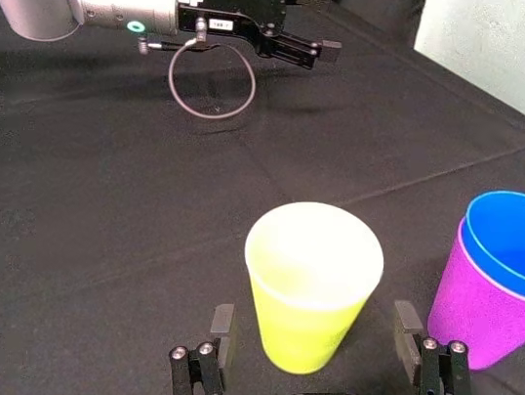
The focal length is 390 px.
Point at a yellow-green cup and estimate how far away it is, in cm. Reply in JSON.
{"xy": [312, 256], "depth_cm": 20.9}
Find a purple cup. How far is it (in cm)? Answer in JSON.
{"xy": [475, 312], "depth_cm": 18.8}
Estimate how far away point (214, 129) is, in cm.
39.3
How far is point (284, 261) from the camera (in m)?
0.21
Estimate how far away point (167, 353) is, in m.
0.22
